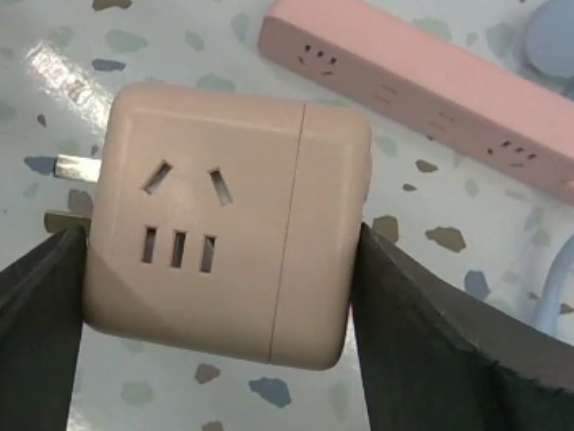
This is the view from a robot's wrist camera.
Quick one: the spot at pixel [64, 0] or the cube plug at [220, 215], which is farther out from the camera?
spot at pixel [64, 0]

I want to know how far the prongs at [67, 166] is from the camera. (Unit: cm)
29.1

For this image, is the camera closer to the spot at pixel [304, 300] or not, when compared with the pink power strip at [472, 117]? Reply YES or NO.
YES

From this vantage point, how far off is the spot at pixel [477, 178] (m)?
0.320

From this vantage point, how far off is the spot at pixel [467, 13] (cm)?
33.3

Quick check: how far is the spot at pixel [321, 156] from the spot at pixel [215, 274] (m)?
0.032

